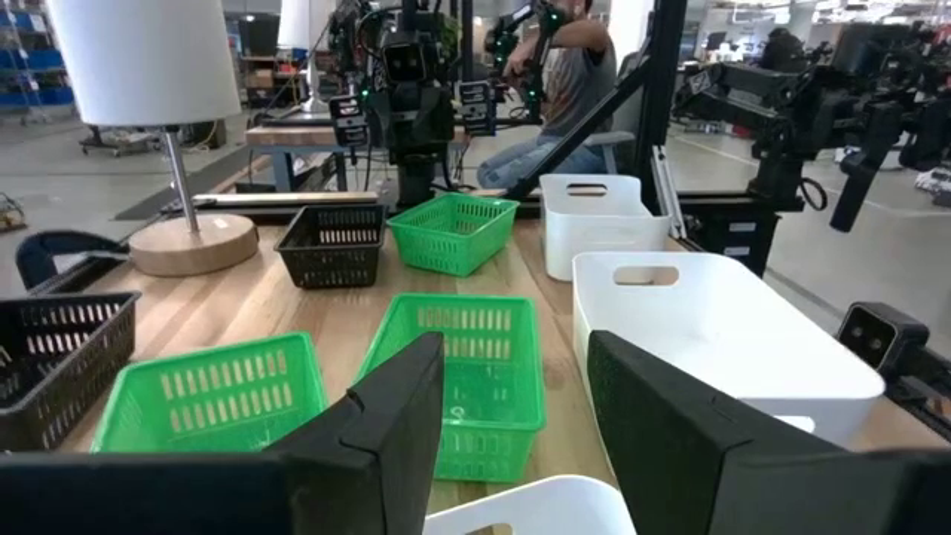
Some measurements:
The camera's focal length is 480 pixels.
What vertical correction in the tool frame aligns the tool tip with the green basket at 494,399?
Down by 15.9 centimeters
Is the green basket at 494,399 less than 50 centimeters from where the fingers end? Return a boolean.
True
